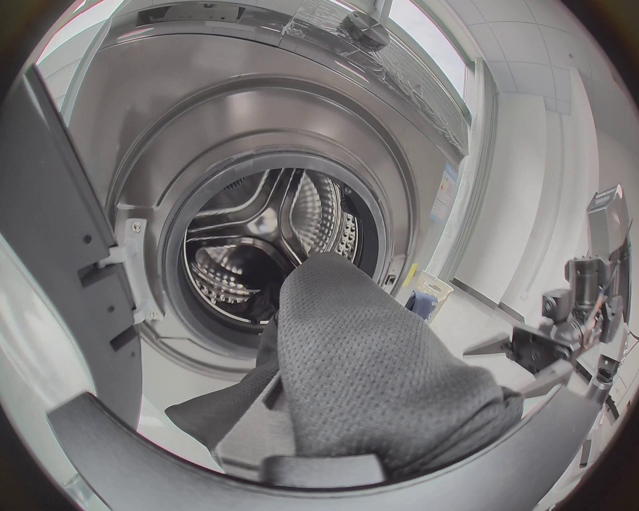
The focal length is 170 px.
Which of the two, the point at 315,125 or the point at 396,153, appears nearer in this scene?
the point at 315,125

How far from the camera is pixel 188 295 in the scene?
0.653ft

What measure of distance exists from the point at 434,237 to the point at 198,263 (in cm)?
59.2

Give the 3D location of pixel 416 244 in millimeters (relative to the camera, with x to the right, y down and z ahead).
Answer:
(183, -20, 301)

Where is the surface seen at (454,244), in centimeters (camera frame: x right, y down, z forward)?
(140.8, -10.9, 151.9)

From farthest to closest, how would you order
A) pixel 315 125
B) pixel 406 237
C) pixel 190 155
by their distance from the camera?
pixel 406 237, pixel 315 125, pixel 190 155

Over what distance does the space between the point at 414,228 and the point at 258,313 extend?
349 mm

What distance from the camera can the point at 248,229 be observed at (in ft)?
1.451

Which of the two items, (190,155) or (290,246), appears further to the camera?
(290,246)

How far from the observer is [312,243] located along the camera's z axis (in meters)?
0.560

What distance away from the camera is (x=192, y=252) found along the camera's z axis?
16.22 inches

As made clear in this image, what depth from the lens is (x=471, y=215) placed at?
151.5 cm

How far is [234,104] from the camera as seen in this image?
11.5 centimetres

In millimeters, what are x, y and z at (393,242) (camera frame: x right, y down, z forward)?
(127, -22, 282)

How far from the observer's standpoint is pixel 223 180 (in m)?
0.140

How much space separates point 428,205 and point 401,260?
11.4 centimetres

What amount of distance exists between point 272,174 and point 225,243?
0.734 ft

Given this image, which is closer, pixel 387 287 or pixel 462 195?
pixel 387 287

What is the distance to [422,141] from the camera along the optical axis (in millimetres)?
206

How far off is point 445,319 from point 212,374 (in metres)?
1.482

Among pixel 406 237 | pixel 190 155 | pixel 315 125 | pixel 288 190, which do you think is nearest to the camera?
pixel 190 155

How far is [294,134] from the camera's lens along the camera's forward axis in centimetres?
15.3

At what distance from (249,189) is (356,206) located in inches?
11.44
